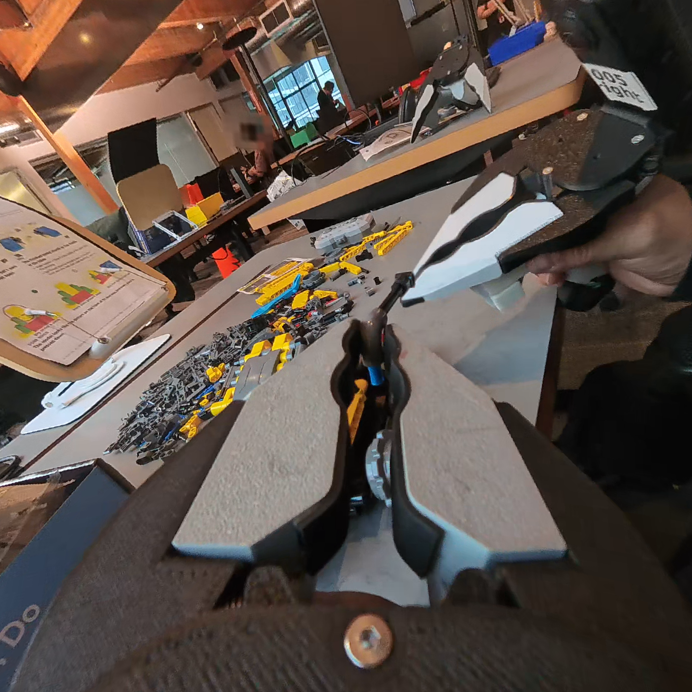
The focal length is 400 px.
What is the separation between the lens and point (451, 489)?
7.1cm

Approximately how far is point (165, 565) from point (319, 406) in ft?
0.14

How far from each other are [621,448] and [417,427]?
54.5 cm

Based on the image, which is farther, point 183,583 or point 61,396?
point 61,396

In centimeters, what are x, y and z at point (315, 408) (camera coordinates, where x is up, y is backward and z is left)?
(-1.5, -9.3, 0.7)

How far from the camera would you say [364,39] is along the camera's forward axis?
1341 millimetres

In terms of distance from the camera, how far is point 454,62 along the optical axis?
2.361ft

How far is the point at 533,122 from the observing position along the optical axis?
655mm

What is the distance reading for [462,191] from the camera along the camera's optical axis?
670mm

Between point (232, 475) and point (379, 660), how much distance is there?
4.2cm

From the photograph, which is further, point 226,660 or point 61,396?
point 61,396

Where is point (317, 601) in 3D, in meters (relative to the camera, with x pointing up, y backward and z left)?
(-0.121, -0.182, 0.012)

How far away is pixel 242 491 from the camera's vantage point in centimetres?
7.4

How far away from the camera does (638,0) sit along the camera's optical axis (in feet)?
0.54

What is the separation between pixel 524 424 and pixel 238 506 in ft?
0.20

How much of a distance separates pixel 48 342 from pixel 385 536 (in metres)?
0.51

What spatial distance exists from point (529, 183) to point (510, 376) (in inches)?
4.78

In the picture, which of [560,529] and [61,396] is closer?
[560,529]

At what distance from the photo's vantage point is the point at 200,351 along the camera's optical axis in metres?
0.59

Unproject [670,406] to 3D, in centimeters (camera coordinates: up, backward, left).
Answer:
(-7.7, -46.8, -41.3)

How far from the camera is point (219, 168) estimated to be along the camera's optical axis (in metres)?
4.60
